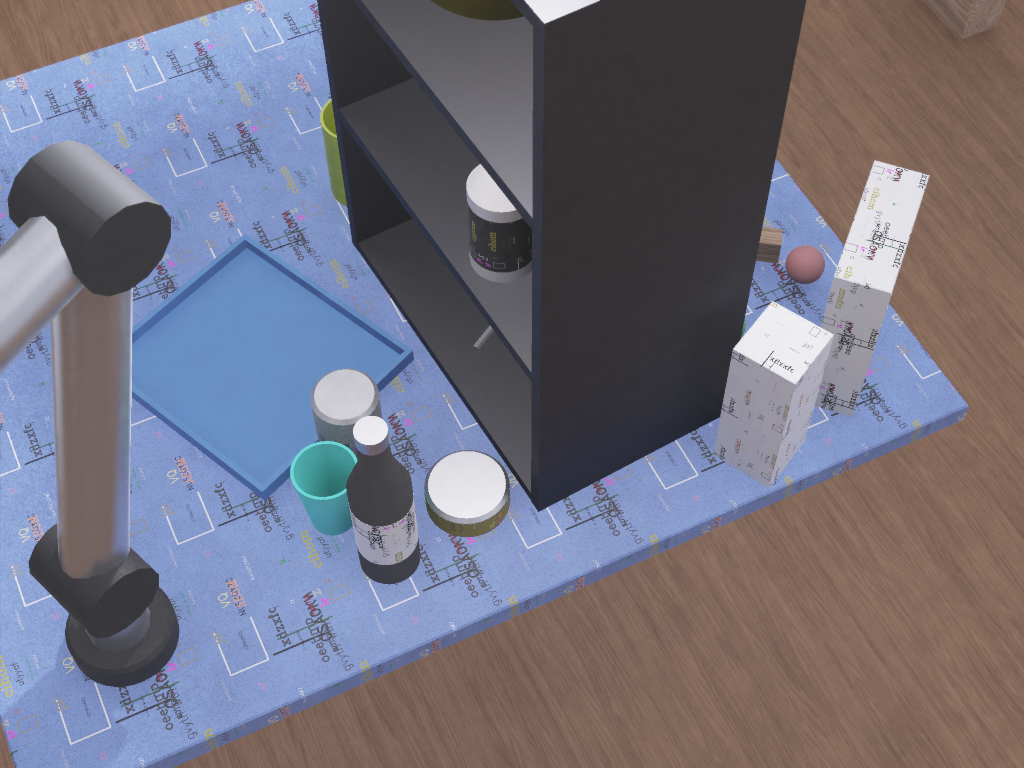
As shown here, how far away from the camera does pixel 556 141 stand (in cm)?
111.7

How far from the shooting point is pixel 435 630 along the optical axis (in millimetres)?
1479

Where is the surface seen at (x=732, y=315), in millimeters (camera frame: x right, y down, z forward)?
(208, -65, 1461)

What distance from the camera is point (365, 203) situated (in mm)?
1688

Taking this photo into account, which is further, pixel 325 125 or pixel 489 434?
pixel 325 125

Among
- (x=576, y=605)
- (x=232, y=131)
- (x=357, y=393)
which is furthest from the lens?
(x=576, y=605)

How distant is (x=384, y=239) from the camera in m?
1.734

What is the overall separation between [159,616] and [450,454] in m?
0.322

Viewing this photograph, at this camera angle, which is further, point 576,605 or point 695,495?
point 576,605

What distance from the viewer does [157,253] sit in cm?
110.1

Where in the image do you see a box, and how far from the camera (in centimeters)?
[867, 280], 144.5 centimeters

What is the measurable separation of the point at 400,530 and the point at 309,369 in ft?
0.945

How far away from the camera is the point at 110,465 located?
123.5 cm

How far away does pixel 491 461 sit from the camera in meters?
1.544

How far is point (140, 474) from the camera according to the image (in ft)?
5.183

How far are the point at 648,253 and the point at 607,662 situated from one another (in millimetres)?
1027

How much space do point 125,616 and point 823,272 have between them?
84.1 cm

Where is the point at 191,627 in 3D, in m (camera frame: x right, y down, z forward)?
(-0.307, 0.233, 1.483)
